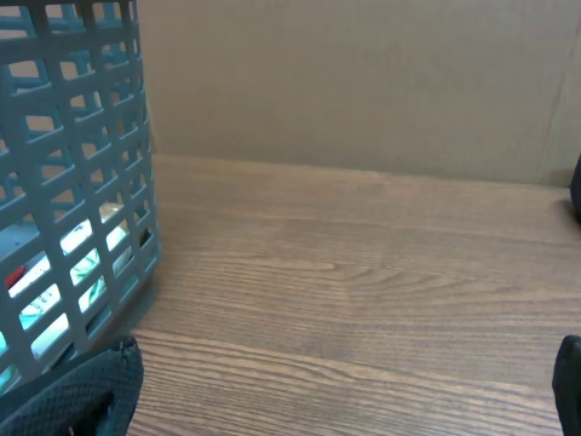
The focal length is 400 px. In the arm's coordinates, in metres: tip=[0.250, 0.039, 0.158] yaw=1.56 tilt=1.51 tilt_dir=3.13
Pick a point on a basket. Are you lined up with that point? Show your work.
Basket: pixel (56, 212)
Going straight down, the gripper lands: below the picture
Gap right in the picture ≈ -0.161 m
Gap up in the picture ≈ 0.128 m
Picture right, in the arm's axes = (cos(yaw), sin(yaw)) = (cos(1.56), sin(1.56)) = (0.011, 1.000)
Picture up, in the arm's axes = (-sin(yaw), cos(yaw)) = (-1.000, 0.011)
Move = gap right × picture right + gap up × picture up = -0.161 × (0.011, 1.000) + 0.128 × (-1.000, 0.011) = (-0.130, -0.160) m
Goal = tip + move = (0.250, 0.039) + (-0.130, -0.160) = (0.120, -0.121) m
Distance to move = √((-0.130)² + (-0.160)²) = 0.206 m
Lined up (within 0.02 m)? 0.206 ≥ 0.02, so no
